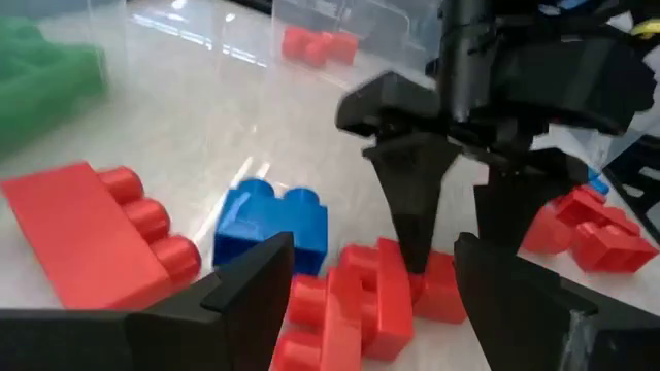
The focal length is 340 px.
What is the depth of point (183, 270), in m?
0.165
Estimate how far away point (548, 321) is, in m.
0.061
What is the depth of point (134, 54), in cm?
34.5
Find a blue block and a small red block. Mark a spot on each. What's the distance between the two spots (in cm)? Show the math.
Blue block: at (258, 215), depth ~ 18.9 cm
Small red block: at (436, 297), depth ~ 19.3 cm
Difference across the image ~ 11.3 cm
Depth difference = 19.3 - 18.9 = 0.4 cm
Distance = sqrt(difference across the image**2 + depth difference**2) = sqrt(11.3**2 + 0.4**2) = 11.3 cm
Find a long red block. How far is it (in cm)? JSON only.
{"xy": [116, 264], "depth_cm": 14.6}
